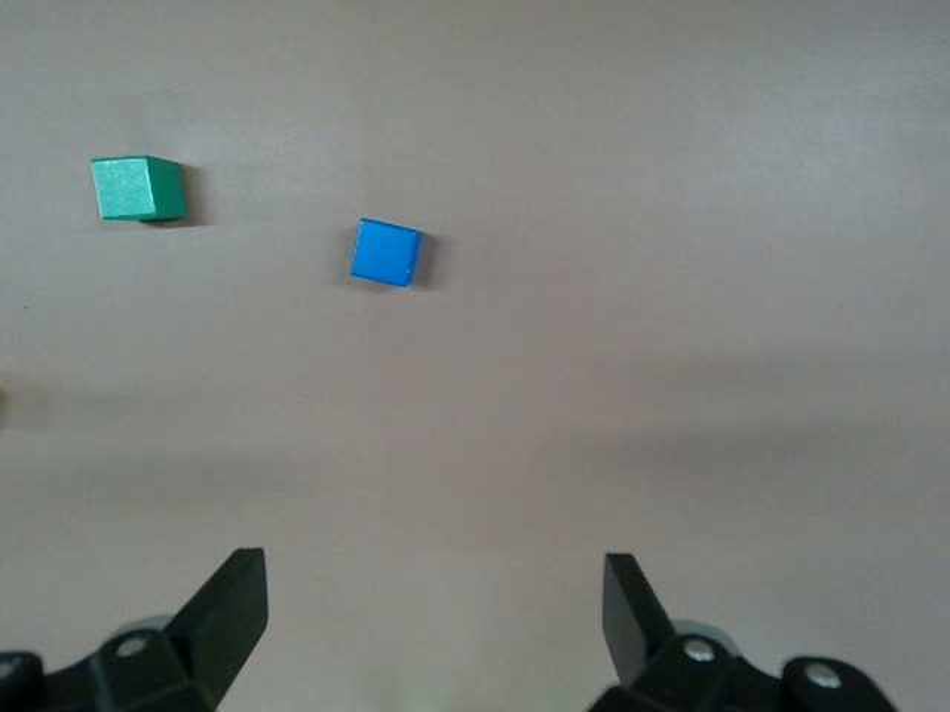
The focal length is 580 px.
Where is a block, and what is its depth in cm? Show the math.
Pixel: (137, 186)
Endpoints: (138, 156), (138, 220)
Size in pixels = 220 − 156 = 64 px
Actual size ≈ 5.3 cm
Distance from the camera = focal length × actual size / size in pixels = 580 × 5.3 / 64 = 48.0 cm
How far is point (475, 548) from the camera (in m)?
0.59
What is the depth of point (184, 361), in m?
0.56
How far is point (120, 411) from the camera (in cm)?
57.1
